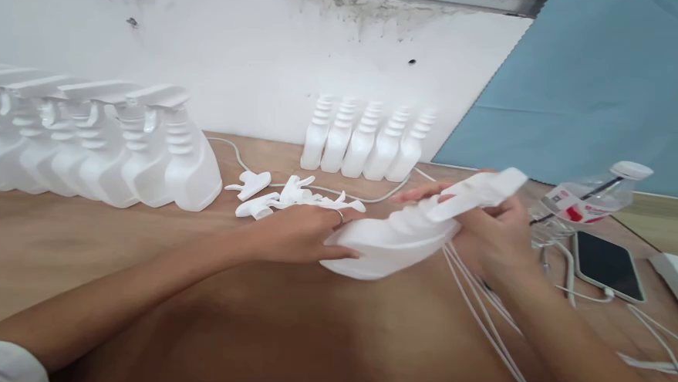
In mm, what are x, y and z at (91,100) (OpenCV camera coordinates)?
(-280, -134, 234)

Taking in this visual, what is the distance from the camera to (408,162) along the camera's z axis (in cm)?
52.3

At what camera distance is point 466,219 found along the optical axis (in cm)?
20.8

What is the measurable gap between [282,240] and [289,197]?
7.62 inches

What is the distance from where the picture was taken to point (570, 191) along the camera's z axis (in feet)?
1.324

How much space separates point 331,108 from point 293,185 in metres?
0.208

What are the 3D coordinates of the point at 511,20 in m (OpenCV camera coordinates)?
(0.294, -0.381, 0.383)

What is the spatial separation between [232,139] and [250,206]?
31.8 cm

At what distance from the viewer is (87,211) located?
0.384 metres

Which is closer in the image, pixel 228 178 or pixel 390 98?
pixel 228 178

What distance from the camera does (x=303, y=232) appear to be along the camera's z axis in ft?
0.858

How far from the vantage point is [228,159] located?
526 millimetres

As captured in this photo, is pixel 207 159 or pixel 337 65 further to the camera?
pixel 337 65

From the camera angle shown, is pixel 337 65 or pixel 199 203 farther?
pixel 337 65

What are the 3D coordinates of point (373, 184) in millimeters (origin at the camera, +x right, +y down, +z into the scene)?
(75, -22, 549)

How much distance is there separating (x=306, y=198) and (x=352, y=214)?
0.513 ft

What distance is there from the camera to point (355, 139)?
49.0cm

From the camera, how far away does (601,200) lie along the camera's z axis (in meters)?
0.391

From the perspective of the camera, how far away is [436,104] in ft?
1.740

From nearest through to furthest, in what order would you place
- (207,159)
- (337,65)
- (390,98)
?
(207,159) < (337,65) < (390,98)

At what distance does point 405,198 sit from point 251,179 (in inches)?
12.45

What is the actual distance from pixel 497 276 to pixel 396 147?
0.343 metres

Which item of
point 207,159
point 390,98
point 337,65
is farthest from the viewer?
point 390,98
